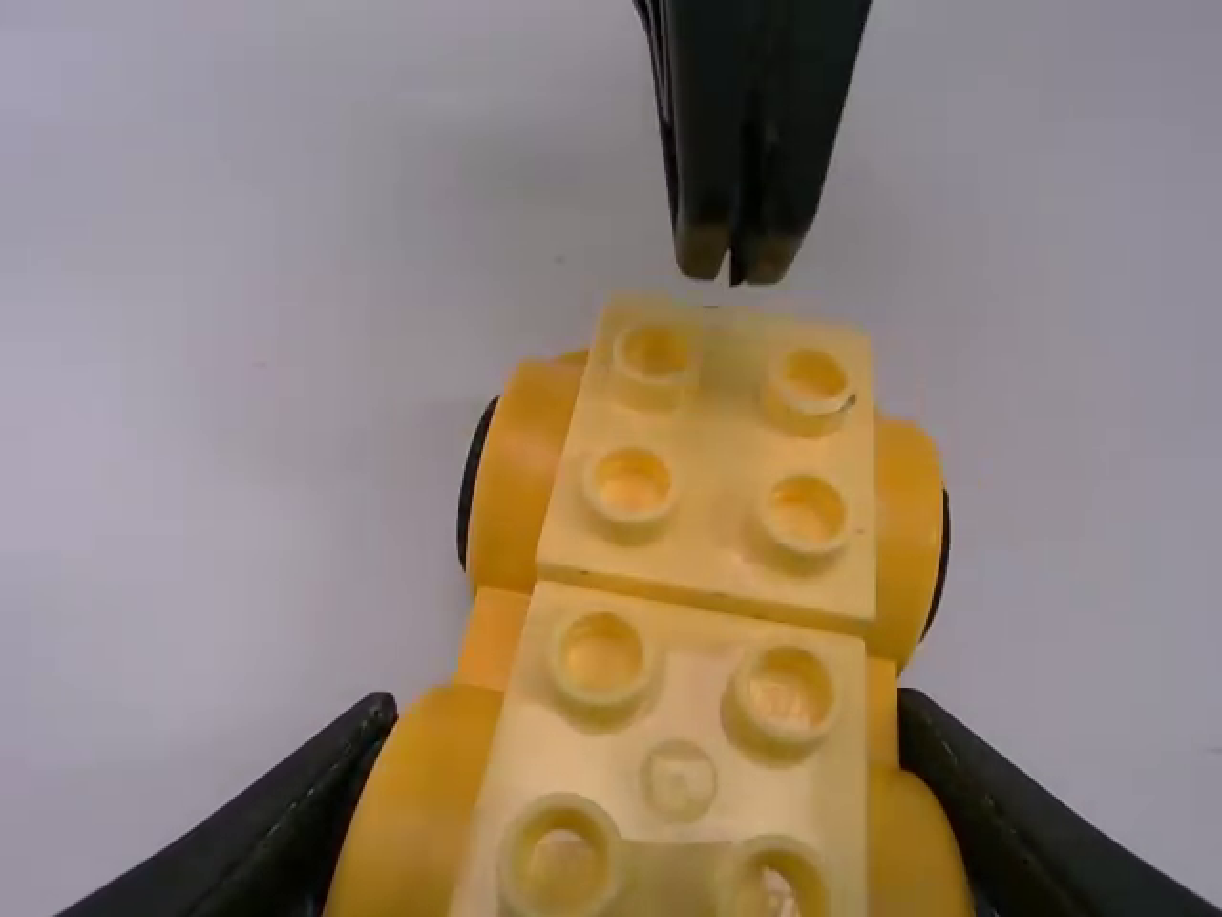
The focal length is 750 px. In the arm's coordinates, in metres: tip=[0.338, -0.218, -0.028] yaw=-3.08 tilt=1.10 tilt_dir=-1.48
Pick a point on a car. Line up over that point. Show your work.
Car: at (709, 604)
Spot straight below the gripper: (631, 736)
Offset right in the picture ≈ 0.009 m
Offset up in the picture ≈ 0.002 m
Picture right, in the arm's axes = (cos(yaw), sin(yaw)) = (cos(-3.08), sin(-3.08)) = (-0.998, -0.062)
Picture up, in the arm's axes = (-sin(yaw), cos(yaw)) = (0.062, -0.998)
Move = offset right × picture right + offset up × picture up = 0.009 × (-0.998, -0.062) + 0.002 × (0.062, -0.998) = (-0.009, -0.003) m
Target = tip + move = (0.338, -0.218) + (-0.009, -0.003) = (0.329, -0.221) m
Length of the move = √((-0.009)² + (-0.003)²) = 0.009 m
Lined up before moving (within 0.02 m)? 0.009 < 0.02, so yes
